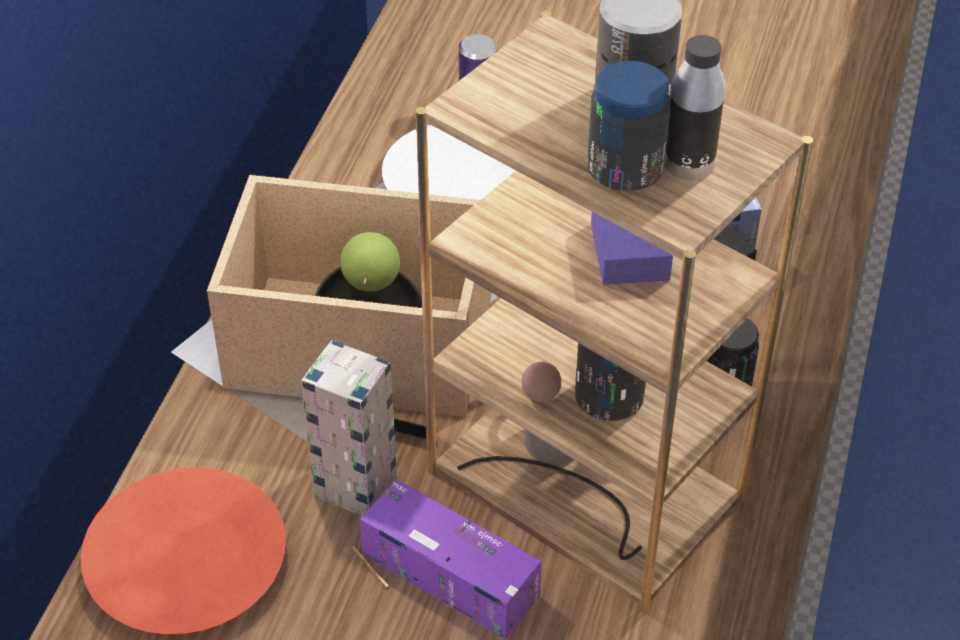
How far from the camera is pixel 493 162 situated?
235.4 cm

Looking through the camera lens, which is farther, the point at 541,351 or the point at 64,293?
the point at 64,293

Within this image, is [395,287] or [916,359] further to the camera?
[916,359]

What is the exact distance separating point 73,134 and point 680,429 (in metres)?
1.044

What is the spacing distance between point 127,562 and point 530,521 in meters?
0.452

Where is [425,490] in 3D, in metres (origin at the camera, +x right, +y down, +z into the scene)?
(-0.063, 0.197, 1.974)

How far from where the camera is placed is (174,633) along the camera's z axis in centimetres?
181.6

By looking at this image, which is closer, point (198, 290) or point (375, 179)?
point (375, 179)

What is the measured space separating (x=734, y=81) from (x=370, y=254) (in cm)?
72.9

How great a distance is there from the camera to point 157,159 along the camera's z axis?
2683mm

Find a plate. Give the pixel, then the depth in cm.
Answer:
(183, 550), 191.1 cm

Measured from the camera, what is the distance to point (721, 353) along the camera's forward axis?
1.969 meters

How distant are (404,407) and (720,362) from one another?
0.381 m

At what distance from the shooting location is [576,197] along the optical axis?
1.523 metres

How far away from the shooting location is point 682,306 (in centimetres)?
150.8

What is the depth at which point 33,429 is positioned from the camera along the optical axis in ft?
8.064

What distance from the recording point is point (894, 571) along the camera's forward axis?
9.439ft

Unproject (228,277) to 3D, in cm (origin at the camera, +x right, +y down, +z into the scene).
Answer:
(-29.5, -5.0, 200.3)
